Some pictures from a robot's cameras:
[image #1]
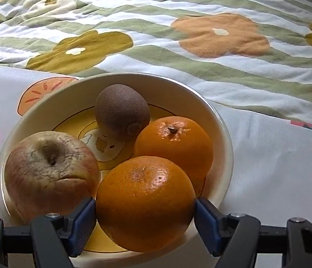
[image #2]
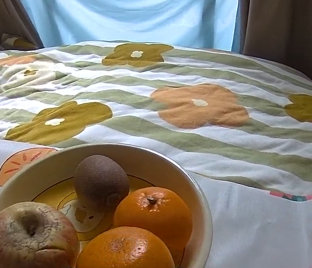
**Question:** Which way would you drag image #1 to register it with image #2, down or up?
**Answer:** down

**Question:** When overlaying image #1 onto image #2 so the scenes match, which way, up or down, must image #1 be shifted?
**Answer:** down

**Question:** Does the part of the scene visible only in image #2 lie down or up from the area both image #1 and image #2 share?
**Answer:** up

